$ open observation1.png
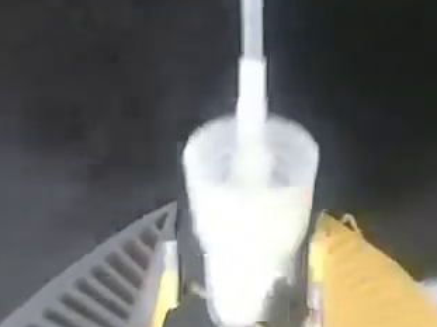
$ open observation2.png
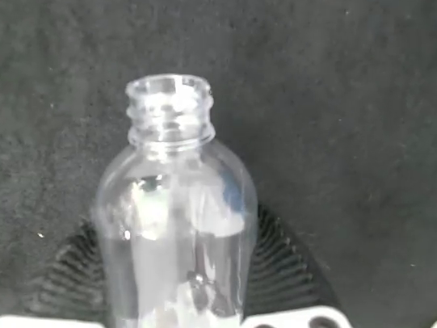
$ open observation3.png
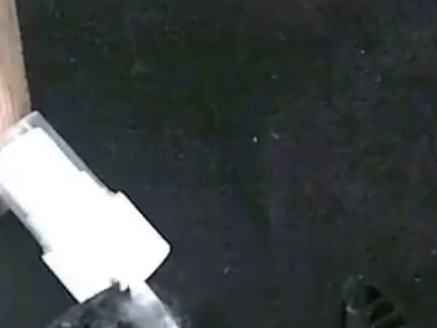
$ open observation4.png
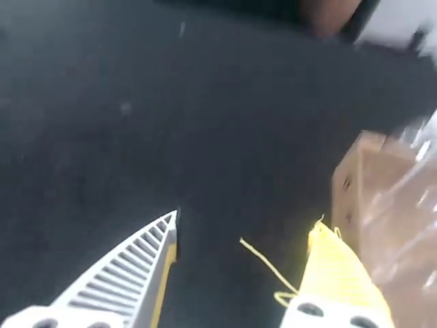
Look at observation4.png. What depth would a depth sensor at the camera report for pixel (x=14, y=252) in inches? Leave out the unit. 8.3
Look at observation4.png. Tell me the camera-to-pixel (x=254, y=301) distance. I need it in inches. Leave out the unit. 8.0
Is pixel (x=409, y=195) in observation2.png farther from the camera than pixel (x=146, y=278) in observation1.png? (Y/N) Y
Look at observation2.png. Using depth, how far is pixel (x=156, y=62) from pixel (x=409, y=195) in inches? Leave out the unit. 4.3
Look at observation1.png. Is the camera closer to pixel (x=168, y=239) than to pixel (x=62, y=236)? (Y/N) Y
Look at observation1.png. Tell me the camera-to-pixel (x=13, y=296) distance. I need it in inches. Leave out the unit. 5.9
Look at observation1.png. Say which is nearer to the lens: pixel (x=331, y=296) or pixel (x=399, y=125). pixel (x=331, y=296)
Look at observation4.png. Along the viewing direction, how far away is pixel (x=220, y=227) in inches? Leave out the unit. 8.9
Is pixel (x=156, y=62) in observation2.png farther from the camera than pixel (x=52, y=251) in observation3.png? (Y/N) N
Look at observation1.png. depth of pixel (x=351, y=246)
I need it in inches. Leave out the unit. 4.8
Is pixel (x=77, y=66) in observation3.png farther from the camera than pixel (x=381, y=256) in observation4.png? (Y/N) N
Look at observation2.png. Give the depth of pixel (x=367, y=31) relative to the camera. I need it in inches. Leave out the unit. 4.9
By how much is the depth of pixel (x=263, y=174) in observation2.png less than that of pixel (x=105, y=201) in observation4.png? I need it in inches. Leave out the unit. 3.6
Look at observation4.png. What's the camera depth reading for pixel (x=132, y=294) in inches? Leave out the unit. 3.2
